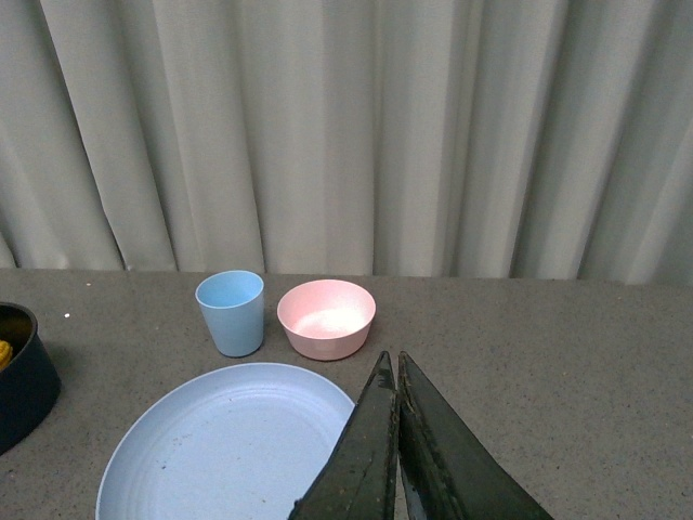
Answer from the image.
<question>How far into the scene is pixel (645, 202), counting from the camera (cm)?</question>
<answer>Roughly 60.8 cm.</answer>
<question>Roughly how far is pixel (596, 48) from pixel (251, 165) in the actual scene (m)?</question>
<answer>Roughly 0.468 m.</answer>
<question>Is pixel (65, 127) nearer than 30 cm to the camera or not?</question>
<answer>No.</answer>
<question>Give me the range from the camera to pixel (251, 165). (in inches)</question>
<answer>Roughly 24.2 in.</answer>
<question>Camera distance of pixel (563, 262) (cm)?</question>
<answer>Roughly 67.4 cm.</answer>
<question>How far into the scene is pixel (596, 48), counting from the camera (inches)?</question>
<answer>Roughly 20.6 in.</answer>
